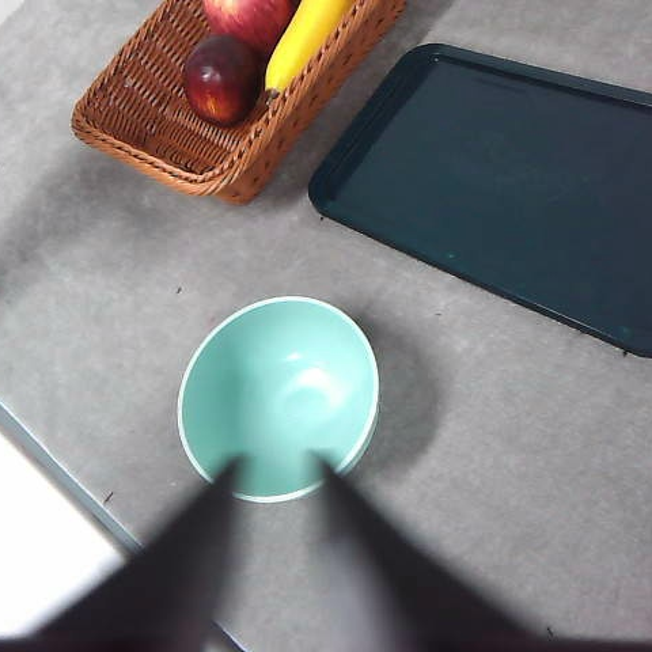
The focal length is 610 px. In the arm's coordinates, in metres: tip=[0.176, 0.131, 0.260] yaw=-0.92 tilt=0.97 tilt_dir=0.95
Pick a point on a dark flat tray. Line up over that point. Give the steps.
Dark flat tray: at (523, 184)
Where the gripper would land: (456, 604)
Offset right in the image ≈ 0.079 m
Offset up in the image ≈ 0.247 m
Image right, in the arm's axes = (cos(yaw), sin(yaw)) = (cos(-0.92), sin(-0.92)) = (0.606, -0.796)
Image up, in the arm's axes = (-sin(yaw), cos(yaw)) = (0.796, 0.606)
Move = offset right × image right + offset up × image up = 0.079 × (0.606, -0.796) + 0.247 × (0.796, 0.606) = (0.244, 0.087) m
New position = tip + move = (0.176, 0.131) + (0.244, 0.087) = (0.420, 0.218) m
Distance to move = √(0.244² + 0.087²) = 0.259 m
Lined up already (within 0.02 m)? 0.259 ≥ 0.02, so no
